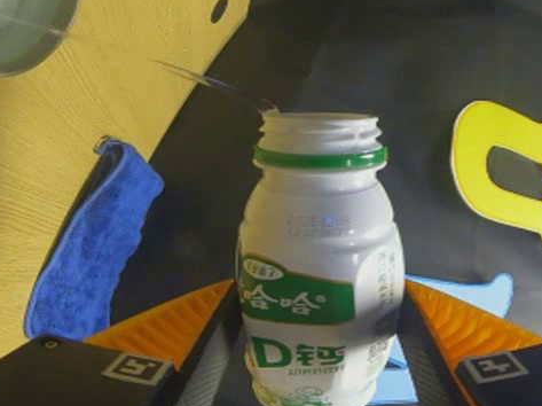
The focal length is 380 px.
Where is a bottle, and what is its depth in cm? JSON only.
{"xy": [319, 251], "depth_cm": 11.0}
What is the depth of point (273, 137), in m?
0.11
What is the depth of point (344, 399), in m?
0.13
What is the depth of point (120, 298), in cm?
46.0
